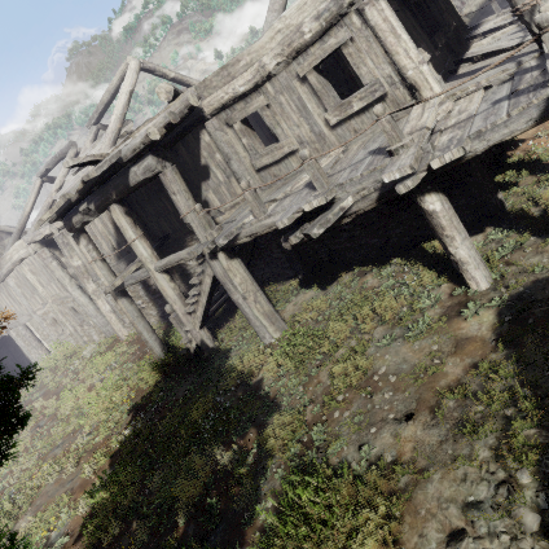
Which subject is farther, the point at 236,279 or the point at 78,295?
the point at 78,295

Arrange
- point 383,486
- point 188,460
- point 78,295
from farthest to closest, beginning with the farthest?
point 78,295 → point 188,460 → point 383,486

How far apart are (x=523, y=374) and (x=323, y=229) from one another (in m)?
3.35

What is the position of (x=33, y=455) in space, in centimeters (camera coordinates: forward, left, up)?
(1398, 772, -568)

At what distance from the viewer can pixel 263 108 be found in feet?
30.3

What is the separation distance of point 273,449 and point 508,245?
520 centimetres

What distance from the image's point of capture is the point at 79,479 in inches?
416

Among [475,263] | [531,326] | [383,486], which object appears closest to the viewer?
[383,486]

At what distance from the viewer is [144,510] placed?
7813 mm

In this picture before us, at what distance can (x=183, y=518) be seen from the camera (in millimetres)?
6954

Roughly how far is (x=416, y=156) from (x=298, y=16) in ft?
14.2

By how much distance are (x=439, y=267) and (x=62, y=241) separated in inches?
567

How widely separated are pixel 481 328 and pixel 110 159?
302 inches

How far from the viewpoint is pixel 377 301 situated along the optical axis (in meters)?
8.12

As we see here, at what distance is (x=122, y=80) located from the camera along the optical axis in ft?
52.6

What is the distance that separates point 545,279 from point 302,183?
4.61 m

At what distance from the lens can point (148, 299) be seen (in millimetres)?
15911

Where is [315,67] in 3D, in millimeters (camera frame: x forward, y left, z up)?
(8257, -853, 4342)

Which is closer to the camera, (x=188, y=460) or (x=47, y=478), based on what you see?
(x=188, y=460)

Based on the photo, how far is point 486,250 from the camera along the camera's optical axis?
7.28m

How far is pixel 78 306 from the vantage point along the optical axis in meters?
19.1

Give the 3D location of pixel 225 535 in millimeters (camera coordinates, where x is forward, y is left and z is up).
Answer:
(6253, 681, -3619)

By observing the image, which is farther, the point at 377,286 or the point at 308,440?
the point at 377,286
